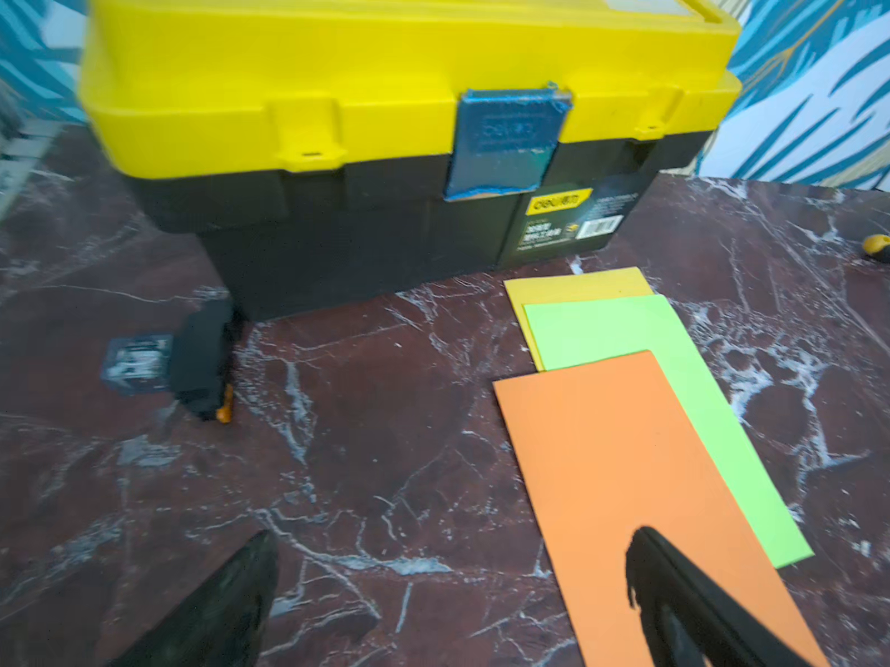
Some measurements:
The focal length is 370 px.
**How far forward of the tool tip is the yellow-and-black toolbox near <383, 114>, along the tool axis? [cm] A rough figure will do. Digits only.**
13

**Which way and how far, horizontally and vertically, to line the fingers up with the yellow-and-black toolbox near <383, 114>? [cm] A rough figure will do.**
3 left, 9 up

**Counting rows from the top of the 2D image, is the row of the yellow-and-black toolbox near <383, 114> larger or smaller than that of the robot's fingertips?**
smaller

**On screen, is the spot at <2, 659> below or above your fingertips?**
below

